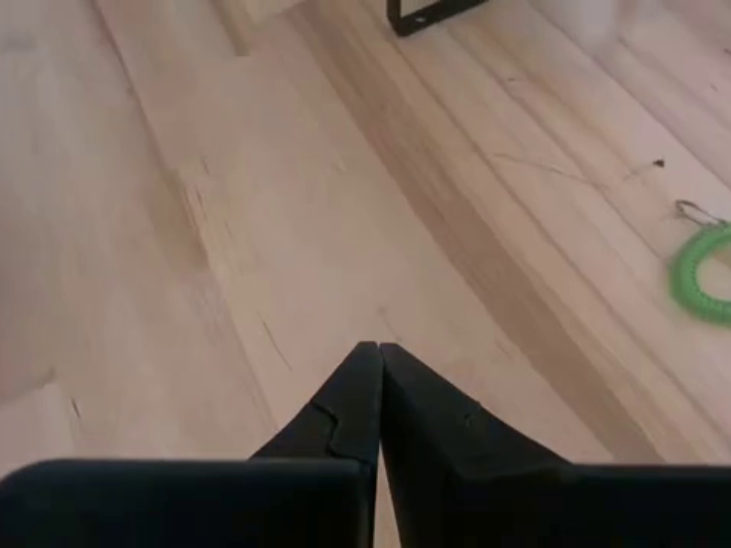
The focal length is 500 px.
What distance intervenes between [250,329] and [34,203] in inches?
6.45

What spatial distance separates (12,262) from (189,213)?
0.343 ft

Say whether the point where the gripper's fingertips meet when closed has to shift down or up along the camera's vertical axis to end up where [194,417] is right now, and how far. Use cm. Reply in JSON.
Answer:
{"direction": "down", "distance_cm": 4.8}

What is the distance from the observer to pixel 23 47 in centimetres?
34.6

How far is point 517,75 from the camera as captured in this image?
0.991 feet

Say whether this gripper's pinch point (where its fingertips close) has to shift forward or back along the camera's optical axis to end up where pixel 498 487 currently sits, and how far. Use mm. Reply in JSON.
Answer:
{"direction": "back", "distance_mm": 61}

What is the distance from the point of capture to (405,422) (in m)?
0.08

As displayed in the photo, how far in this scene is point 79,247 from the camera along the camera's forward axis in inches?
10.62

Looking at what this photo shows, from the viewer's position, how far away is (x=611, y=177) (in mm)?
268

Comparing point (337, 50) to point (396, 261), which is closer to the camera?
point (396, 261)

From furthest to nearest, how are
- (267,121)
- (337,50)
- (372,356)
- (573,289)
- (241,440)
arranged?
1. (337,50)
2. (267,121)
3. (573,289)
4. (241,440)
5. (372,356)

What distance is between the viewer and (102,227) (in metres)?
0.27

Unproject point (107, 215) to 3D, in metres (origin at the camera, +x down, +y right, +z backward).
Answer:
(-0.034, -0.150, -0.278)

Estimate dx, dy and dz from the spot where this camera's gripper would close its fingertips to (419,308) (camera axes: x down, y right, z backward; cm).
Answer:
(-0.3, 2.2, -13.3)

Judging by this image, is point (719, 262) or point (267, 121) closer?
point (719, 262)

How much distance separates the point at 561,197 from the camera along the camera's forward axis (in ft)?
0.87

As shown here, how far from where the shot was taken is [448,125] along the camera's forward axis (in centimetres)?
28.9

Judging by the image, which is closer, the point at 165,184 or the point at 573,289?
the point at 573,289

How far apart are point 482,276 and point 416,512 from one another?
18.3 cm

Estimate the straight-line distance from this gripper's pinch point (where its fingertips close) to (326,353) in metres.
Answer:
0.13

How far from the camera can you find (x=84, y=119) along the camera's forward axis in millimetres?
311

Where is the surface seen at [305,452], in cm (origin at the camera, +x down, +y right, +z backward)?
(2.2, -0.7, -6.0)

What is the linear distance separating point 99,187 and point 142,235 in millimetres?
48

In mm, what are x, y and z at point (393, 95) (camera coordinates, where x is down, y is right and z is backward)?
(-109, 17, -302)

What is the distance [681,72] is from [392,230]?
0.646ft

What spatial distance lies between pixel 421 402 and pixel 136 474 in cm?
4.9

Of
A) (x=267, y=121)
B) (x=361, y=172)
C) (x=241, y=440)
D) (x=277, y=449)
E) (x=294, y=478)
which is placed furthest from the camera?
(x=267, y=121)
